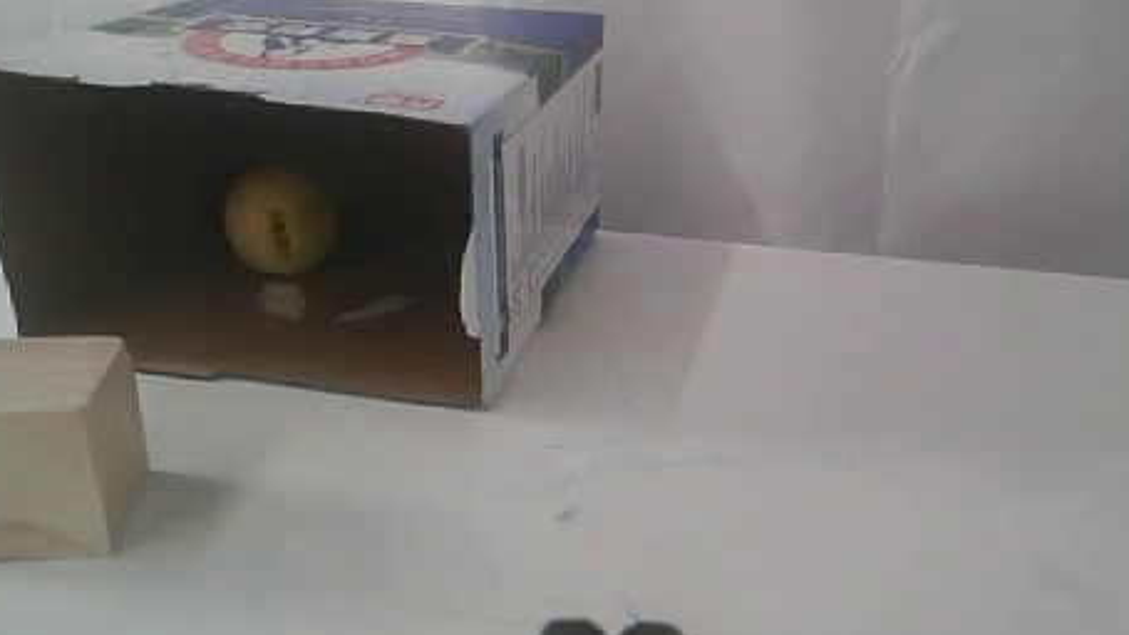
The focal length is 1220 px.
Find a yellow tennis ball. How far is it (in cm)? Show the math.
Pixel: (274, 214)
Opposite edges: (224, 222), (333, 222)
Span in the image = 333 − 224 = 109 px
Actual span ≈ 5.8 cm
Depth = focal length × actual span / span in the image = 1220 × 5.8 / 109 = 64.9 cm
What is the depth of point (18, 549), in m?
0.46
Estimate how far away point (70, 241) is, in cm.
61.1
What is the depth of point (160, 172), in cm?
64.8
